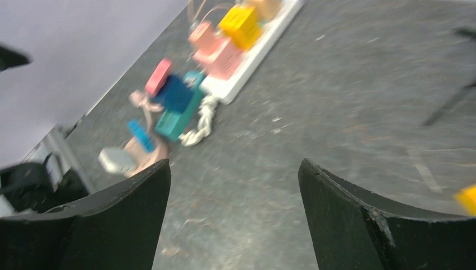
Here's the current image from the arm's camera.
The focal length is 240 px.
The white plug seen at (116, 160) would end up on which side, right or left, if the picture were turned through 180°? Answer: right
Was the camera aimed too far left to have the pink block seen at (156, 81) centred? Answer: no
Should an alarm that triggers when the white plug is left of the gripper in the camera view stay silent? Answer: no
